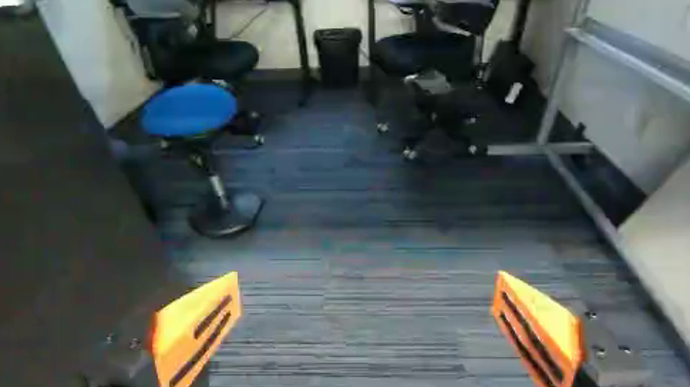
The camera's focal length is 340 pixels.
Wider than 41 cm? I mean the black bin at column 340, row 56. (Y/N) N
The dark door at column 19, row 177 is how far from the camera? I'd estimate 42 cm.
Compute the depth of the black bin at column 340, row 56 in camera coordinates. 269 cm, roughly.
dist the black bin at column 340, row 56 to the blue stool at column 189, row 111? About 179 cm apart.
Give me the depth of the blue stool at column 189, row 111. Roughly 119 cm from the viewpoint.
